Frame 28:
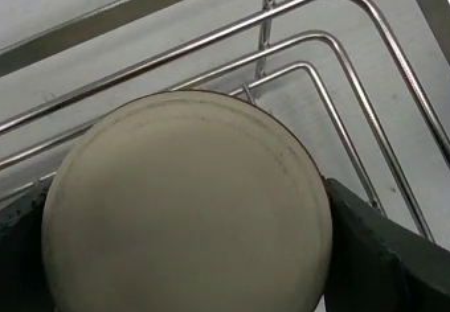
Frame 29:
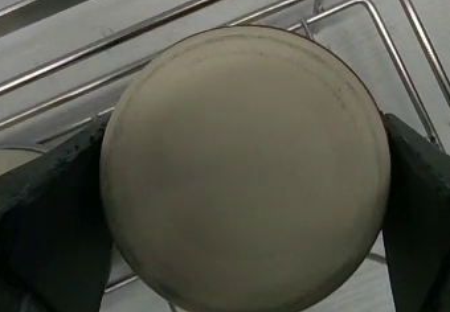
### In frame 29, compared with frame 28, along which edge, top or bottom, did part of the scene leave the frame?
top

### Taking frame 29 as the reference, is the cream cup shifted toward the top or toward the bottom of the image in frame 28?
toward the bottom

